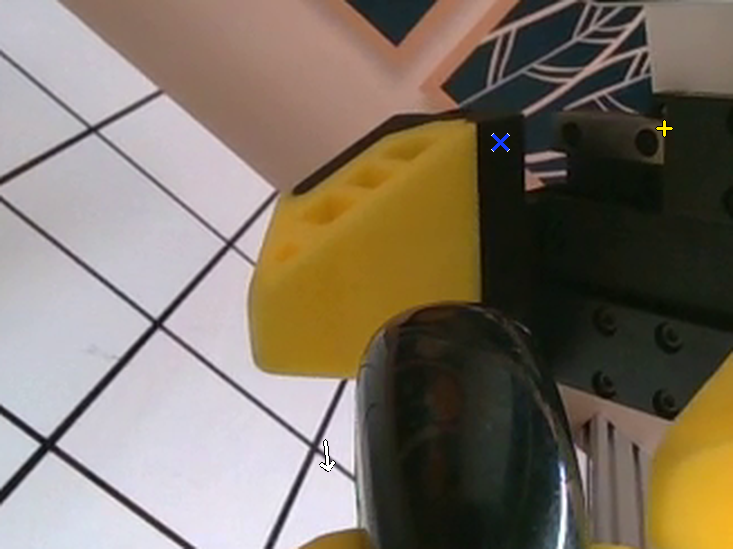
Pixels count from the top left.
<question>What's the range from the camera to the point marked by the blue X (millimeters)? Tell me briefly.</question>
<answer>About 185mm from the camera.</answer>
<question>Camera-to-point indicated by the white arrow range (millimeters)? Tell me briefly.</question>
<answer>Close to 458mm.</answer>
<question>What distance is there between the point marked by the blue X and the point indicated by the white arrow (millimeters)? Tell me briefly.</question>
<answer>Straight line: 305mm.</answer>
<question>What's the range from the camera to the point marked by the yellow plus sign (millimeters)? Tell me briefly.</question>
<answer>Depth: 175mm.</answer>
